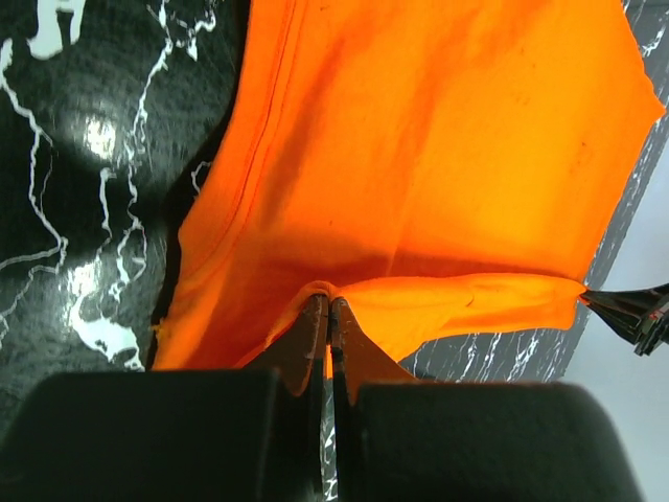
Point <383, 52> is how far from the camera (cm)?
20.3 cm or so.
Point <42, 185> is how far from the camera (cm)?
13.5 cm or so.
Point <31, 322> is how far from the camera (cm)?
14.7 cm or so.
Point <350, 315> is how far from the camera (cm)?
12.1 cm or so.
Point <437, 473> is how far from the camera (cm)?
2.9 cm or so.
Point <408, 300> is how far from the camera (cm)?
27.6 cm or so.
